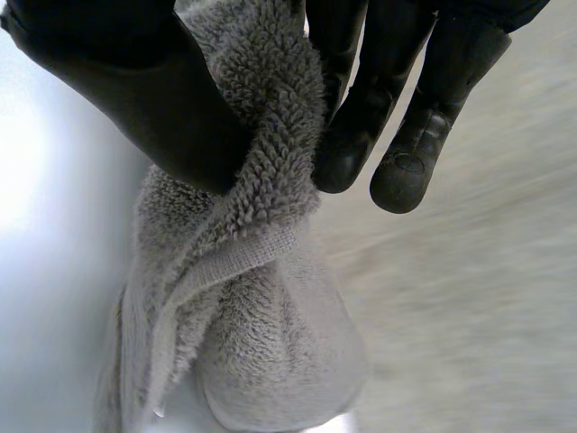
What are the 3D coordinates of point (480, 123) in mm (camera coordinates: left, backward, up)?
(-341, -615, 158)

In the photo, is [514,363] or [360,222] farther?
[360,222]

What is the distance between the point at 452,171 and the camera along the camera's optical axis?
2.003 feet

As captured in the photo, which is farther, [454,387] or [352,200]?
[352,200]

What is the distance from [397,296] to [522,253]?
7.63 inches

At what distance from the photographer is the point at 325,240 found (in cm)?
68.8

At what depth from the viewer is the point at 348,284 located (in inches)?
24.90

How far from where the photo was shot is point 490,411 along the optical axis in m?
0.47

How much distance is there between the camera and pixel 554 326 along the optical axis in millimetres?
468

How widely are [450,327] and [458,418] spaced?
4.70 inches

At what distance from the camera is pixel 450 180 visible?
607mm

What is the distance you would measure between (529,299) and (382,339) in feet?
0.71

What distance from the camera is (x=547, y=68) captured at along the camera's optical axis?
59.0 centimetres

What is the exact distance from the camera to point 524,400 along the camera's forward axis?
1.501ft

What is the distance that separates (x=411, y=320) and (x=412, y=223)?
6.42 inches

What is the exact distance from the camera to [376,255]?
0.63 m

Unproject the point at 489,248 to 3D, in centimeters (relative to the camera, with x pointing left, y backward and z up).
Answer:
(-31.2, -54.0, -5.4)

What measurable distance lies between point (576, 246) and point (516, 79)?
30.4 cm

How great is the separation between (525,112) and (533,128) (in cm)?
3.4

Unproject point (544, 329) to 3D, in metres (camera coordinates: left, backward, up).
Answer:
(-0.348, -0.473, -0.156)

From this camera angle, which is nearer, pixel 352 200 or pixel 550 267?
pixel 550 267
